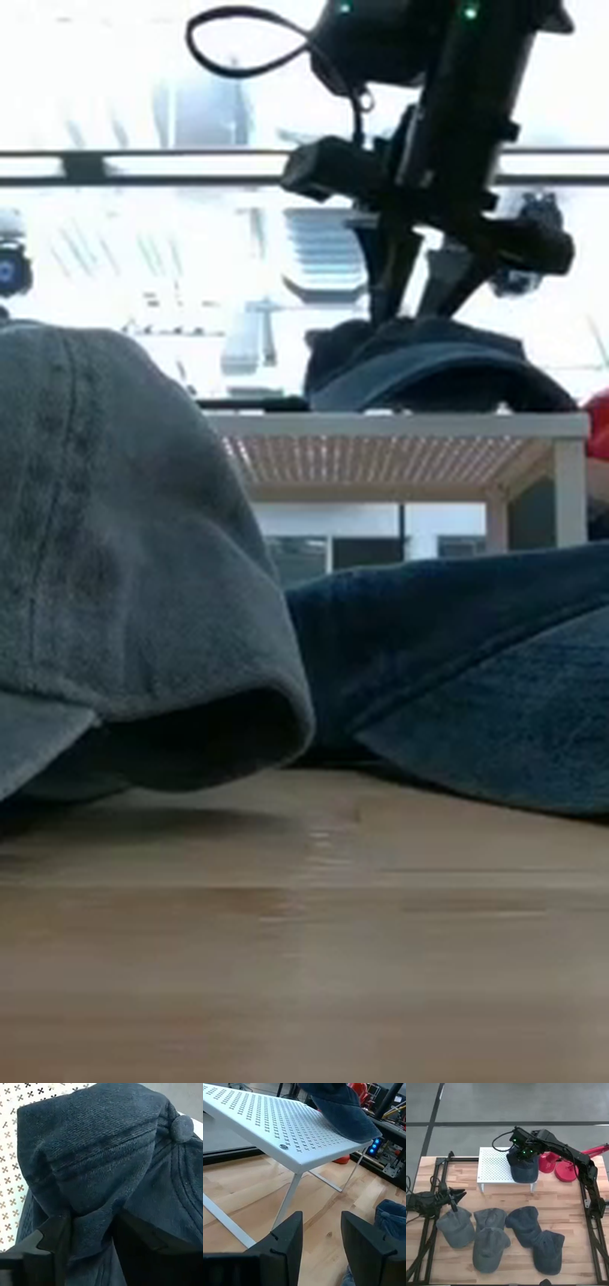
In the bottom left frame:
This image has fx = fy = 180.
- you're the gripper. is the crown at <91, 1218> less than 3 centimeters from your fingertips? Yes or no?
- yes
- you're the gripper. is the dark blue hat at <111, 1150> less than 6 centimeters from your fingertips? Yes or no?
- yes
